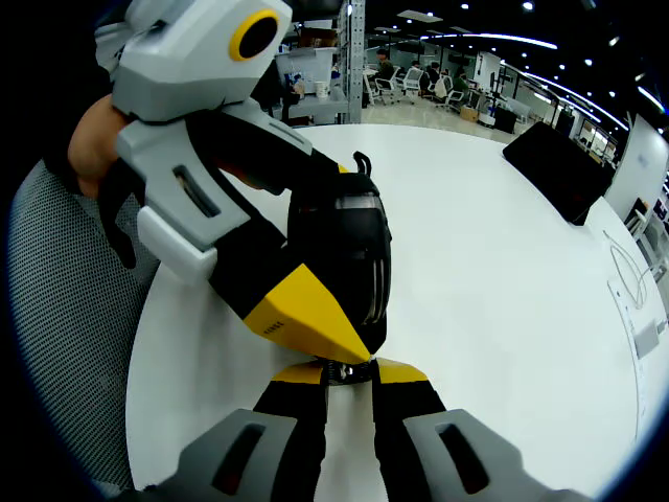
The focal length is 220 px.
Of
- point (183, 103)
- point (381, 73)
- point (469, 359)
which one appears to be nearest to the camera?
point (183, 103)

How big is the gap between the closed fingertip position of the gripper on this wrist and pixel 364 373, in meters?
0.017

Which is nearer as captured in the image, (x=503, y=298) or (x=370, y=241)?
(x=370, y=241)

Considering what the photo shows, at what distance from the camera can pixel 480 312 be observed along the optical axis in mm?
140

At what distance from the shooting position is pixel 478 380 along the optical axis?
10.8cm

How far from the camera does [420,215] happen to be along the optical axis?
0.210m

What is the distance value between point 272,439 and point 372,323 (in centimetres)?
6.9

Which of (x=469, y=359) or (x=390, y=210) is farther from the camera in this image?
(x=390, y=210)

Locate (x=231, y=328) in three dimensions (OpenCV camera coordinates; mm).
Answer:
(-79, 51, 137)

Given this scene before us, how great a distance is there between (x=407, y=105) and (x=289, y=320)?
193.55 inches

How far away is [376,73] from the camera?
3.281 metres

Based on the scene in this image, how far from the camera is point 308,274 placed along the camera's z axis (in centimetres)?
7.4

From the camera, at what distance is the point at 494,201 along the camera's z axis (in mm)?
233

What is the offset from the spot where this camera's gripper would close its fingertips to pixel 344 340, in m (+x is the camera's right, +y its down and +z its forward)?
(-0.004, -0.032, -0.049)

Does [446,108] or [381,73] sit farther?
[446,108]

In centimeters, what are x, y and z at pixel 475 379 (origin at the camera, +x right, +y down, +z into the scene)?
(8.5, 7.9, 10.9)

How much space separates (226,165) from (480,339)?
203 millimetres

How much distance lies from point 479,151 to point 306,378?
0.476m

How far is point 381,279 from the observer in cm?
8.4

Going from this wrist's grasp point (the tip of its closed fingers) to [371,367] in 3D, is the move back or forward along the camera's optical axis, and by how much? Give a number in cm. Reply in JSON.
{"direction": "back", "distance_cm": 2.0}

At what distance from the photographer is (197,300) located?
0.151 metres

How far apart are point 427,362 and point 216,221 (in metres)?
0.135

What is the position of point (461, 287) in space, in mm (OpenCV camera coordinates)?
(93, 24, 156)

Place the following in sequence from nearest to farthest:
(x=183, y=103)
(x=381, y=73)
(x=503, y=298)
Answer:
(x=183, y=103) → (x=503, y=298) → (x=381, y=73)

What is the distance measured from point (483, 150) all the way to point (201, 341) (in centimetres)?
54.0

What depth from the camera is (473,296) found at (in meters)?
0.149

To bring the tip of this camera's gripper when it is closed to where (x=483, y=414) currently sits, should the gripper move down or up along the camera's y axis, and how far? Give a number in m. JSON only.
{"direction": "down", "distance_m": 0.038}
